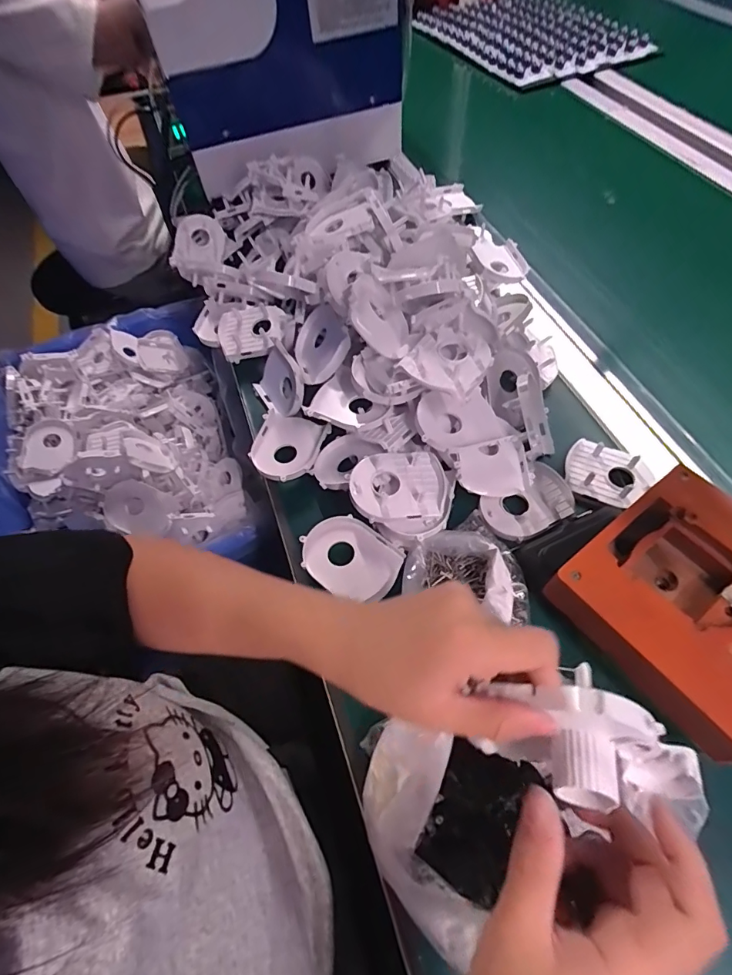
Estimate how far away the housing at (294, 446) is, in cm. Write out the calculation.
Edge pixels: (300, 416), (270, 479)
Actual span ≈ 7.1 cm
Span in the image = √((300 - 270)² + (479 - 416)²) = 70 px
Focal length ≈ 450 px
Depth = focal length × actual span / span in the image = 450 × 7.1 / 70 = 45.6 cm
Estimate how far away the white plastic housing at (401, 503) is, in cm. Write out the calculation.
Edge pixels: (350, 495), (453, 495)
Actual span ≈ 9.4 cm
Span in the image = 453 - 350 = 103 px
Depth = focal length × actual span / span in the image = 450 × 9.4 / 103 = 41.1 cm
